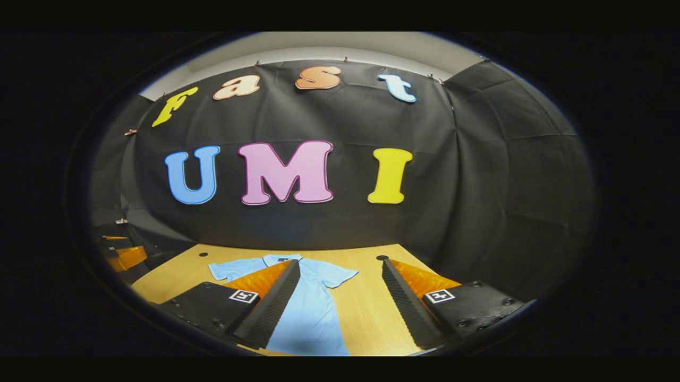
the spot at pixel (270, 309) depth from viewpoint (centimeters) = 6.6
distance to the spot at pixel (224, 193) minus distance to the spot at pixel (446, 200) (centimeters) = -12.8
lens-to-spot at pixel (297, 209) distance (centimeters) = 65.3
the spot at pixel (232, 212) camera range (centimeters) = 60.0
